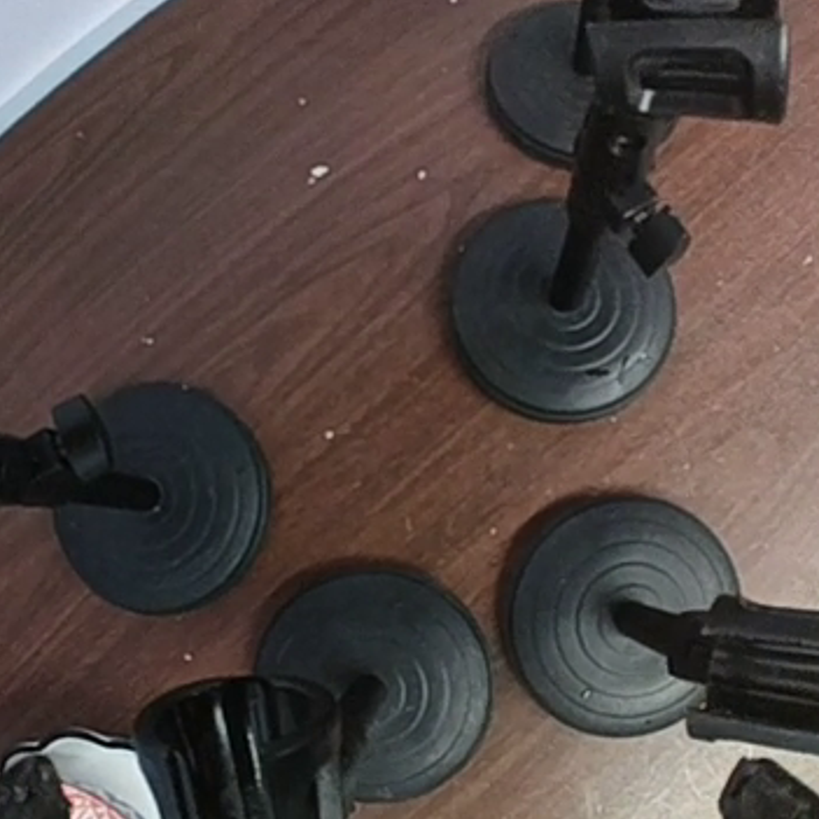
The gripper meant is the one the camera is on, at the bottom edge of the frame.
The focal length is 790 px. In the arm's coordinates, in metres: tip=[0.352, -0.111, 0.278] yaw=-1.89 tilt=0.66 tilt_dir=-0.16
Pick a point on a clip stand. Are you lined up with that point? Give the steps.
Clip stand: pixel (152, 479)
Going straight down, the gripper lands at: (467, 657)
Error right in the picture ≈ -0.147 m
Error up in the picture ≈ 0.080 m
Picture right, in the arm's axes = (cos(yaw), sin(yaw)) = (cos(-1.89), sin(-1.89)) = (-0.314, -0.949)
Picture up, in the arm's axes = (-sin(yaw), cos(yaw)) = (0.949, -0.314)
Move = error right × picture right + error up × picture up = -0.147 × (-0.314, -0.949) + 0.080 × (0.949, -0.314) = (0.122, 0.114) m
New position = tip + move = (0.352, -0.111) + (0.122, 0.114) = (0.474, 0.003) m
Length of the move = √(0.122² + 0.114²) = 0.167 m
Lined up (within 0.02 m)? 0.167 ≥ 0.02, so no
